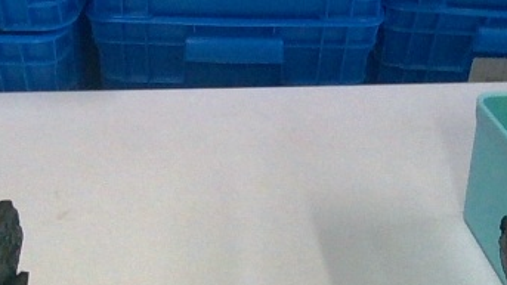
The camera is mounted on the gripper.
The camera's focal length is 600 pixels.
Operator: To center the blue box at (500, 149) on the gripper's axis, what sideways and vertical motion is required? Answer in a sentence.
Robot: The alignment correction needed for the blue box at (500, 149) in the gripper frame is 0.172 m to the right and 0.162 m down.
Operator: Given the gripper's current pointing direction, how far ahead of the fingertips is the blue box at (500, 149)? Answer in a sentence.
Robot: Depth-wise, along the approach, the blue box at (500, 149) lies in front of the fingers by 0.223 m.
